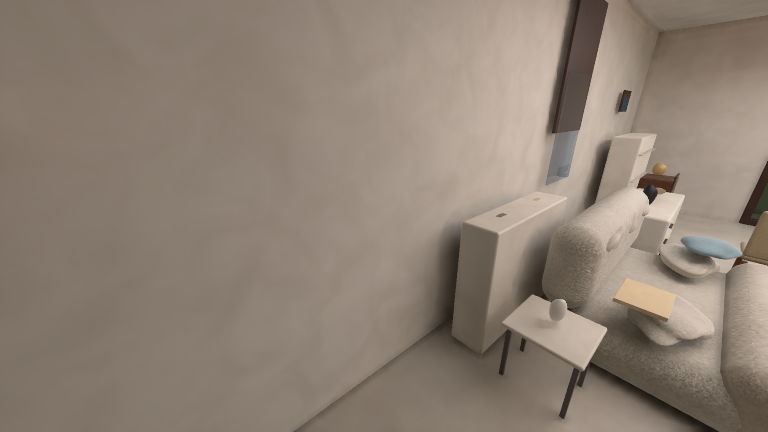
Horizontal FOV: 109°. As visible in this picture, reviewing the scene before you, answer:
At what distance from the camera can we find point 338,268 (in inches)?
64.43

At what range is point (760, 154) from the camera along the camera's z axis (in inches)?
178.31

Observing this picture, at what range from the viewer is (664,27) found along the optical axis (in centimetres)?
476.9

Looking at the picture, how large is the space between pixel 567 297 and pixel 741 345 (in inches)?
36.75

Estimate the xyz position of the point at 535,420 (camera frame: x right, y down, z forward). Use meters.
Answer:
(0.981, 1.325, 1.798)

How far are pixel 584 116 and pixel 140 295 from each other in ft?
15.491

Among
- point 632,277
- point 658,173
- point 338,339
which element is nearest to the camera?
point 338,339

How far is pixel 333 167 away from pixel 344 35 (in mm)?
611

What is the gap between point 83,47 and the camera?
0.803 meters

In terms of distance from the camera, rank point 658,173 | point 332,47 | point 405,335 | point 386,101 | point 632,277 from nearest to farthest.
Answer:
point 332,47 → point 386,101 → point 405,335 → point 632,277 → point 658,173

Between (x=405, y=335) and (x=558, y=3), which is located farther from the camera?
(x=558, y=3)

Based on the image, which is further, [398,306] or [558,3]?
[558,3]

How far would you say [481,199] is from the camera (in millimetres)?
2503

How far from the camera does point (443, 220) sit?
2204mm

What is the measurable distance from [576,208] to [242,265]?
5.079 metres

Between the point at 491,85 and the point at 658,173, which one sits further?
the point at 658,173

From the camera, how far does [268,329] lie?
1440 mm

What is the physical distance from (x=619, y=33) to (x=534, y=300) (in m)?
3.993

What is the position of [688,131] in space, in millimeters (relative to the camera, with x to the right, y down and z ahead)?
(5556, -1542, 5065)

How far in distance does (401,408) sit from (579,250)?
5.483ft

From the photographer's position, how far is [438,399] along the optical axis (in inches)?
76.17

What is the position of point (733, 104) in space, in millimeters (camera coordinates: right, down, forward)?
(5814, -1855, 4617)

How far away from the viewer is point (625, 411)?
1.847 metres
